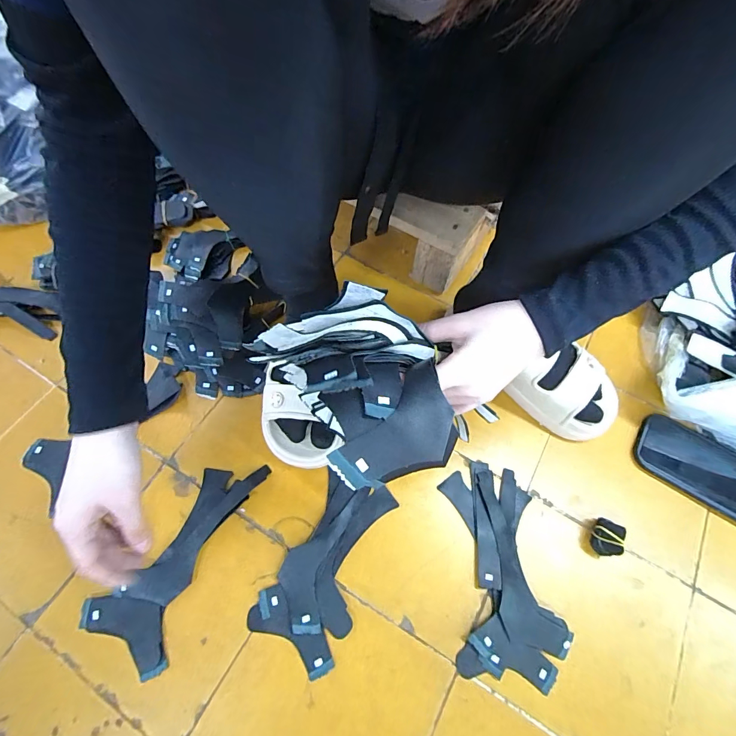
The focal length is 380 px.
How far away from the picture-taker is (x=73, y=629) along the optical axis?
39.9 centimetres

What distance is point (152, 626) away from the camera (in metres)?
0.40

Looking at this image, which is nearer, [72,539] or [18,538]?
[72,539]

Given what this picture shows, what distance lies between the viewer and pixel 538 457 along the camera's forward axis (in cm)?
49.7

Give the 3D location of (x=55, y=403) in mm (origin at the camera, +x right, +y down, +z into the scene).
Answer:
(-412, 47, 507)

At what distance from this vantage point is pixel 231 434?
0.50 metres

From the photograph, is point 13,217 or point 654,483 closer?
point 654,483

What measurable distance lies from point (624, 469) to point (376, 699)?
0.39 m

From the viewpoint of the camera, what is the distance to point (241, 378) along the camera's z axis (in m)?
0.52

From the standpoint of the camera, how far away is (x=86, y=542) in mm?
302

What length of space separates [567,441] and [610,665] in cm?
23.6

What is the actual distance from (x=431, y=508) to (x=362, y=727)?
8.53 inches

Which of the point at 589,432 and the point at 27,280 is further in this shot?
the point at 27,280

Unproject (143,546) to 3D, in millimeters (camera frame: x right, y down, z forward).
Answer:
(-189, 151, 325)

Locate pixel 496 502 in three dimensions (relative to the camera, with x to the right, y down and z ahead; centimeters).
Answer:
(15.5, 16.3, 46.4)

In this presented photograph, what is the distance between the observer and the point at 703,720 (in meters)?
0.38

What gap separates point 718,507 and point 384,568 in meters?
0.41

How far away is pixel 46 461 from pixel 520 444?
59.5 centimetres

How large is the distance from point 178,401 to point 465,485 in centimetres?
38.6

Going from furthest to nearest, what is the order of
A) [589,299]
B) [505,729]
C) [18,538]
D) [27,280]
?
[27,280] > [18,538] > [505,729] > [589,299]

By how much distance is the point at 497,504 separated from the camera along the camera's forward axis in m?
0.46

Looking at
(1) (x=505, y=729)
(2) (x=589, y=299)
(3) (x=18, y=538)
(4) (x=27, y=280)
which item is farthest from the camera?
(4) (x=27, y=280)

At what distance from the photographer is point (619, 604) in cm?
42.2
